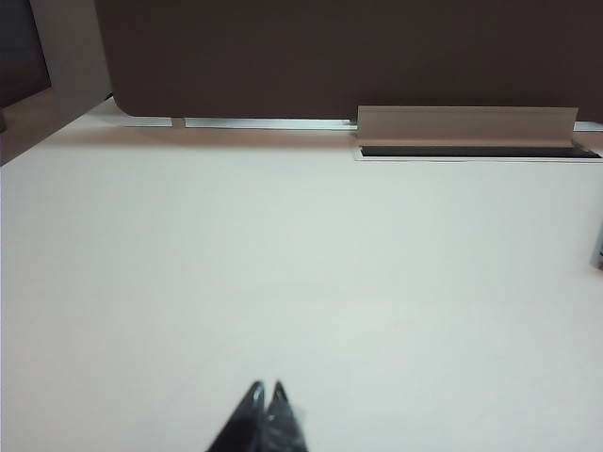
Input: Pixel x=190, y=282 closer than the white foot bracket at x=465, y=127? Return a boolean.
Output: true
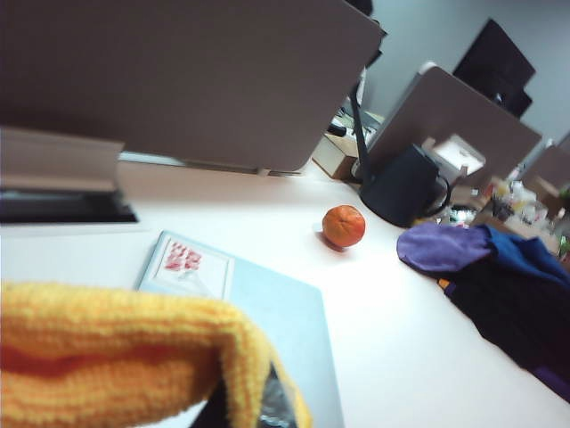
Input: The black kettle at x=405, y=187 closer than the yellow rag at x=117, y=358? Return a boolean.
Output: false
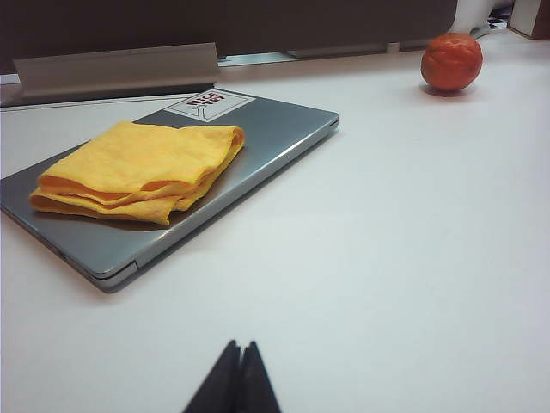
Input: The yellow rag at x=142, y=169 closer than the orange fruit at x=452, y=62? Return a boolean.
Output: true
